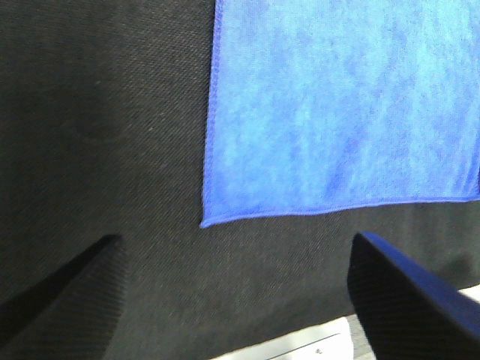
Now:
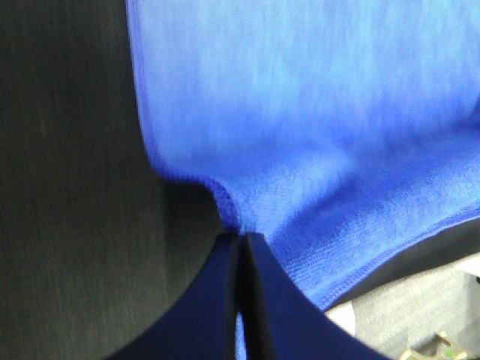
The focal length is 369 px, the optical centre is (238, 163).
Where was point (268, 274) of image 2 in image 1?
on the gripper
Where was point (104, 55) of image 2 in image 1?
[194, 89]
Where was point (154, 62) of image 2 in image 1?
[224, 97]
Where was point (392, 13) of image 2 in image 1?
[391, 77]
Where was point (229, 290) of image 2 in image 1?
on the gripper
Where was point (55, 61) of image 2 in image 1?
[165, 91]
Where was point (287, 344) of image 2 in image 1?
on the gripper
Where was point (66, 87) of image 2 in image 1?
[169, 108]
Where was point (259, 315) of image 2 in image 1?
on the gripper
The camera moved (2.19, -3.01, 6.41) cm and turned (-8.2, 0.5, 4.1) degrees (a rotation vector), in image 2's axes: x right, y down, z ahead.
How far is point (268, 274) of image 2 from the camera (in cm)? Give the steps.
Match in image 1: it moves with the camera, so can't triangulate
Depth ≈ 9.0 cm
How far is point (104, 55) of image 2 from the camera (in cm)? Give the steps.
Match in image 1: (194, 89)
Lens distortion: small
With the camera's turn undone = (194, 89) rotated by (8.2, -0.5, -4.1) degrees = (182, 36)
Disparity in x = 182 − 104 = 78 px
Pixels from centre = 182 − 238 = -56 px
Depth = (focal length × move right − pixels from centre × move ahead) ÷ disparity = (369 × 2.19 − (-56) × 6.41) ÷ 78 = (808.11 − (-358.96)) ÷ 78 = 1167.07 ÷ 78 = 15.0 cm
